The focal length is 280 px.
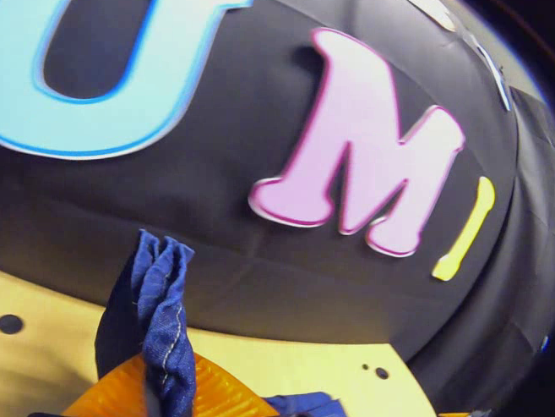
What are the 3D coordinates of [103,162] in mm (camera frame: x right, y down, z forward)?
(-185, -62, 248)

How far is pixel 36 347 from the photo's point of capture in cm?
24.9

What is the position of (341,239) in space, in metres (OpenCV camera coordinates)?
(0.096, 0.048, 0.386)

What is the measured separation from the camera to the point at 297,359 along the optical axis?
549mm

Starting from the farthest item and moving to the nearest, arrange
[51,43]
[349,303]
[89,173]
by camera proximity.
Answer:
1. [349,303]
2. [89,173]
3. [51,43]

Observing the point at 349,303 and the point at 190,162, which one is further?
the point at 349,303

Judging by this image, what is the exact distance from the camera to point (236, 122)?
26.5cm

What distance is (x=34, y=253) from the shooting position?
1.001ft

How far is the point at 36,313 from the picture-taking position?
1.023 ft

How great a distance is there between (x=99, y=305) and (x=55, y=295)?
0.328 ft

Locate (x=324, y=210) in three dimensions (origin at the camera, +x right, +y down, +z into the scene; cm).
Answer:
(6.2, 0.2, 34.7)

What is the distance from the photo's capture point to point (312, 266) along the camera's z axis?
413 millimetres

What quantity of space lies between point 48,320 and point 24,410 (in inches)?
8.81

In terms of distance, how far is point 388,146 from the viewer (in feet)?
1.016

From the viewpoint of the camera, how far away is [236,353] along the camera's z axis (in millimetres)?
489

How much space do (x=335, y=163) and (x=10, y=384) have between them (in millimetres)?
559

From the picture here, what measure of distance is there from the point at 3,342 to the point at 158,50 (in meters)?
0.530

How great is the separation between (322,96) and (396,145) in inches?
4.71

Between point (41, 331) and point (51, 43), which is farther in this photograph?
point (41, 331)

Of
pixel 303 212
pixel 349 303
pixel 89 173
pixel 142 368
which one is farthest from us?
pixel 349 303

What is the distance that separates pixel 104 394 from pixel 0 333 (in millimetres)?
433

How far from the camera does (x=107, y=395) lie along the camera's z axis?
2.52 inches

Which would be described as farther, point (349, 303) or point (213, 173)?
point (349, 303)
